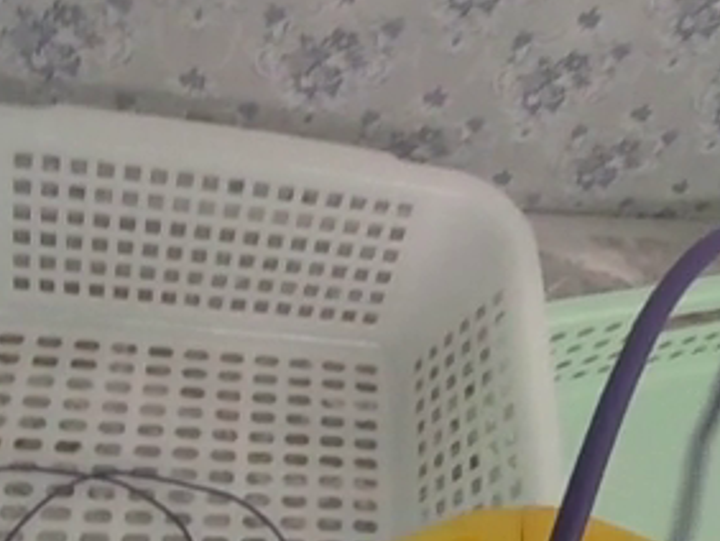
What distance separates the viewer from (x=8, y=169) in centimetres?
41.9

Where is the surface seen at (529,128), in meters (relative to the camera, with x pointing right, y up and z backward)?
(0.091, 0.075, -0.524)

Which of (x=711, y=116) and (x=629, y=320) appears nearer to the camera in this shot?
(x=629, y=320)

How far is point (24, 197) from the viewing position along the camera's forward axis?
0.43 m

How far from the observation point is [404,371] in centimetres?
49.0

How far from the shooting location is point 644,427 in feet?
1.67

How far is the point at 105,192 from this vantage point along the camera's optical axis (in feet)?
1.42

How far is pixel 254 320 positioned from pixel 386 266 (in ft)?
0.23

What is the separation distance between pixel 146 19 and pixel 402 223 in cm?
13.9

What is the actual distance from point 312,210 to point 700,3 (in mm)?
206

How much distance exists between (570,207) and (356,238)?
192mm

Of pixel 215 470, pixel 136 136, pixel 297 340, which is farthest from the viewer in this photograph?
pixel 297 340

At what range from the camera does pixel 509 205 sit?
43.5cm

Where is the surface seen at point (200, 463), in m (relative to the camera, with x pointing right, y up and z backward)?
(-0.067, -0.082, -0.454)

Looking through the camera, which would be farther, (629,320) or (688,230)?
(688,230)

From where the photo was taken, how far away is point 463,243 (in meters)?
0.44

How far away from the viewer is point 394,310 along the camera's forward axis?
0.48m

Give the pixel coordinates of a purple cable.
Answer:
(626,371)
